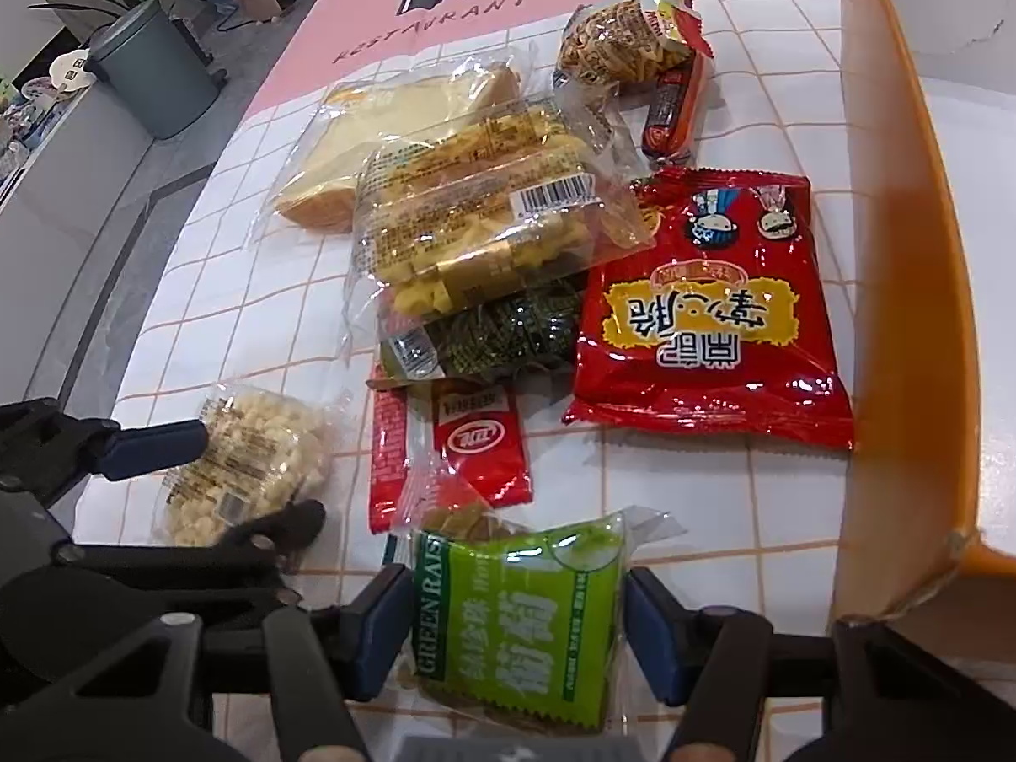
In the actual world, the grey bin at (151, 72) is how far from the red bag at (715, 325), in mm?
1864 millimetres
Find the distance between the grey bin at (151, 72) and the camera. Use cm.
134.1 centimetres
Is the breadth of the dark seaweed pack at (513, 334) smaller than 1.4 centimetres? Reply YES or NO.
NO
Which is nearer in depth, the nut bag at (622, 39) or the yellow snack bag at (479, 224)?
The yellow snack bag
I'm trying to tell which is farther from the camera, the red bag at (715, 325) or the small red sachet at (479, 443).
The small red sachet
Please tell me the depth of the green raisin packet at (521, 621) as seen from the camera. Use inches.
5.1 inches
